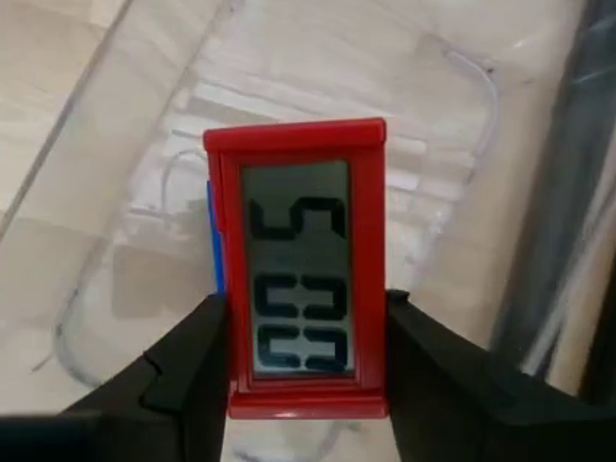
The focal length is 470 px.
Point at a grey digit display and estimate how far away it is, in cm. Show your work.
Location: (296, 268)
Edge pixels: (295, 166), (300, 374)
Apparent size = sqrt((300 - 295)**2 + (374 - 166)**2) = 208 px
Physical size ~ 4.3 cm
Distance = focal length * physical size / apparent size = 470 * 4.3 / 208 = 9.7 cm
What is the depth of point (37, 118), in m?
0.21
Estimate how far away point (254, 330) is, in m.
0.10
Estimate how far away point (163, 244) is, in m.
0.22
